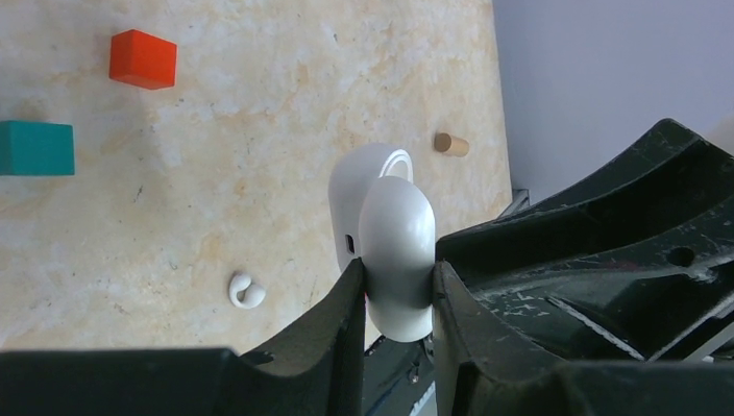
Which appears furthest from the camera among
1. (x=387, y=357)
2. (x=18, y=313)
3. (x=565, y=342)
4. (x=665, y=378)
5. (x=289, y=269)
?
(x=387, y=357)

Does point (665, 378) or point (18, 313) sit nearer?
point (665, 378)

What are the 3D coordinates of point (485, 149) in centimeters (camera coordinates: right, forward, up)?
(18.1, 67.5, 8.9)

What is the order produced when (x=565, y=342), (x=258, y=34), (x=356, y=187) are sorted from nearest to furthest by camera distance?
(x=356, y=187), (x=565, y=342), (x=258, y=34)

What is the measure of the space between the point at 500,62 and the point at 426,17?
0.263 metres

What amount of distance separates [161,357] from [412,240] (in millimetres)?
97

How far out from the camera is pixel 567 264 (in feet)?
0.503

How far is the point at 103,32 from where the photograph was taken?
0.265 meters

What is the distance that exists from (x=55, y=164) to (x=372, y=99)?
0.957ft

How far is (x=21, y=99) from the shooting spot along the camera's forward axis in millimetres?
238

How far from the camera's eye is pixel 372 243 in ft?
0.425

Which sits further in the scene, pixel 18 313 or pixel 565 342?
pixel 18 313

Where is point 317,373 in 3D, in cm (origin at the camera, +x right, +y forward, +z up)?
(-0.7, 6.2, -2.3)

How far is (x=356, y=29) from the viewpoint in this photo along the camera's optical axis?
1.417 ft

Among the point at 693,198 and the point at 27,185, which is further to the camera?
the point at 27,185

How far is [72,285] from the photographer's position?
10.15 inches

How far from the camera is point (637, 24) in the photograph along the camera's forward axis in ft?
1.984

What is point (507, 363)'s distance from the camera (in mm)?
69

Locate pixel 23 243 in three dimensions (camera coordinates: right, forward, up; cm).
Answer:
(-17.4, 24.0, -1.8)

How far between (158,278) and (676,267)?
28.2 cm

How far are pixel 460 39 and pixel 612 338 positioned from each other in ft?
1.697

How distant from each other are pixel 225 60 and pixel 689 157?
289 millimetres

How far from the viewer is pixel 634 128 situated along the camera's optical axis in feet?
2.154
